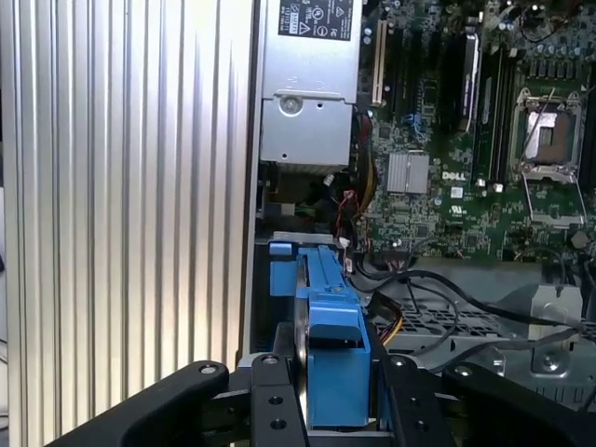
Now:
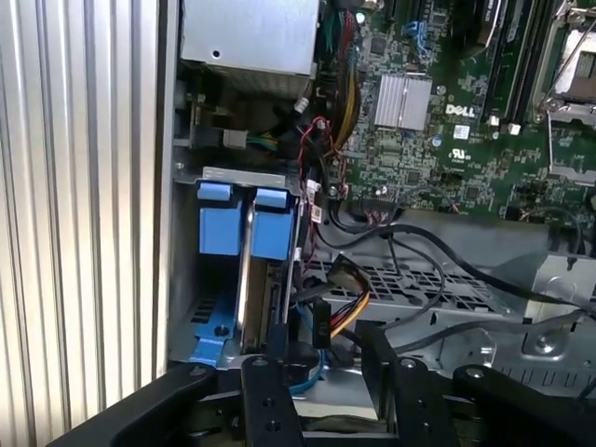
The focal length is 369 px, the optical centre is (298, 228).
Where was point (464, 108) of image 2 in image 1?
[456, 174]
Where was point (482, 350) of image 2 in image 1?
[494, 363]
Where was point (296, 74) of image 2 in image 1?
[338, 165]
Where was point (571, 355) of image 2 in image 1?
[574, 371]
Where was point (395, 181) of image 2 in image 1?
[407, 234]
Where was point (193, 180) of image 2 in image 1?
[266, 241]
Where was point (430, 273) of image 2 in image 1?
[445, 311]
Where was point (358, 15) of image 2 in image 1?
[368, 112]
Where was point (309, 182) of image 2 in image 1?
[341, 239]
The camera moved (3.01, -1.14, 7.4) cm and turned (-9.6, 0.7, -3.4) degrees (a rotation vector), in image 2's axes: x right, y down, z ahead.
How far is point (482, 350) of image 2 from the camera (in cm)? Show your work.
Match in image 1: (494, 363)
Lens distortion: small
With the camera's turn undone = (494, 363) rotated by (9.6, -0.7, 3.4) degrees = (473, 306)
Shift in y = 306 - 350 = -44 px
Pixels from centre = 306 - 228 = 78 px
Depth = (focal length * move down - pixels from centre * move ahead) / shift = (369 * (-1.14) - 78 * 7.4) / (-44) = (-420.66 - 577.2) / (-44) = -997.86 / (-44) = 22.7 cm
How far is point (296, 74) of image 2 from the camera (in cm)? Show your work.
Match in image 1: (338, 165)
Lens distortion: small
With the camera's turn undone = (338, 165) rotated by (9.6, -0.7, 3.4) degrees = (341, 102)
Shift in x = 341 - 296 = 45 px
Pixels from centre = 341 - 298 = 43 px
Depth = (focal length * move right - pixels from centre * move ahead) / shift = (369 * 3.01 - 43 * 7.4) / 45 = (1110.69 - 318.2) / 45 = 792.49 / 45 = 17.6 cm
